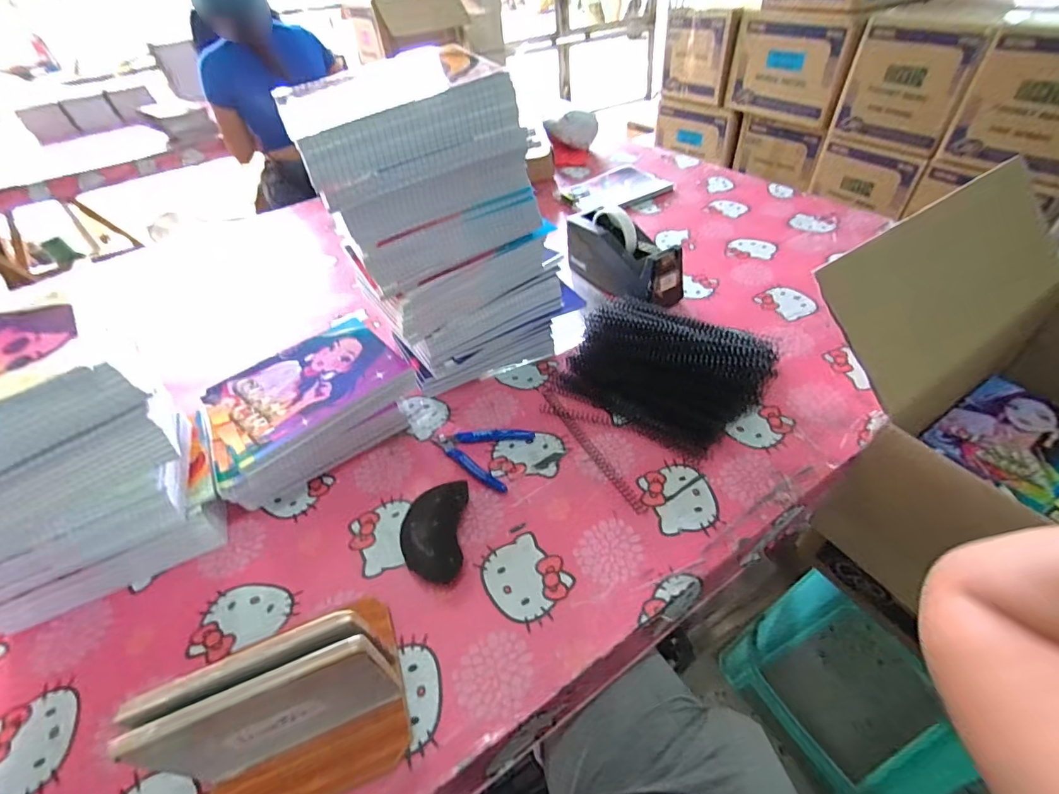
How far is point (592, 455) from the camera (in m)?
0.550
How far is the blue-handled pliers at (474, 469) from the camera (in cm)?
56.2
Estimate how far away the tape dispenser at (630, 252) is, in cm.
74.0
